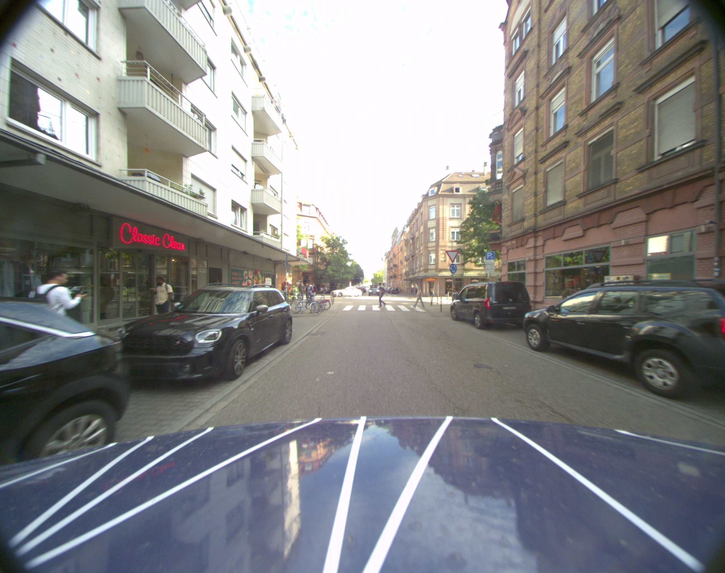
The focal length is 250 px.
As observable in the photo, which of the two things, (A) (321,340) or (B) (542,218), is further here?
(B) (542,218)

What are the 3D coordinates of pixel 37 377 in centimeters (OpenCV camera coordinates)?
(-233, 62, 181)

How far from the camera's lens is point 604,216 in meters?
9.62

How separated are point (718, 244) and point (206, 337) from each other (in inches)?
460

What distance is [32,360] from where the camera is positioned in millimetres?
1851

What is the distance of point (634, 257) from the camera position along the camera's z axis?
28.1 ft

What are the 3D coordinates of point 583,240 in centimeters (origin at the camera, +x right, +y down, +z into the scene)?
(920, -204, 1067)

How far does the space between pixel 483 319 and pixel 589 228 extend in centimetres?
604

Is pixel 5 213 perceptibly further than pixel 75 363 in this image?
Yes

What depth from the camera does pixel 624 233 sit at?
891 centimetres

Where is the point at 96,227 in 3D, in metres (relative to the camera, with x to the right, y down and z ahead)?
(-7.33, -1.69, 6.97)

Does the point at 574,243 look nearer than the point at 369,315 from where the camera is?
Yes

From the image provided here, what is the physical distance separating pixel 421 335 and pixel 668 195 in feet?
27.6

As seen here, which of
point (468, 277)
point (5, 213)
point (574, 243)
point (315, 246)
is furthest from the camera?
point (315, 246)

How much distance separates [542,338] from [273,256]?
15.4 m

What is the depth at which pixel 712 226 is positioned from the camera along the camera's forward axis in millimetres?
6628

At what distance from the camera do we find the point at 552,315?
5.72m

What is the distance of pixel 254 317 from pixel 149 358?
168cm

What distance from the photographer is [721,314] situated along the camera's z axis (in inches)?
123

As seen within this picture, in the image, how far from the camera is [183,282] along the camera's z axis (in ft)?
35.1

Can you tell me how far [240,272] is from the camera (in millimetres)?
14608

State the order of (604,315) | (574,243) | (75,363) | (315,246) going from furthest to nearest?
(315,246)
(574,243)
(604,315)
(75,363)

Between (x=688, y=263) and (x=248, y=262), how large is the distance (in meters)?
18.2
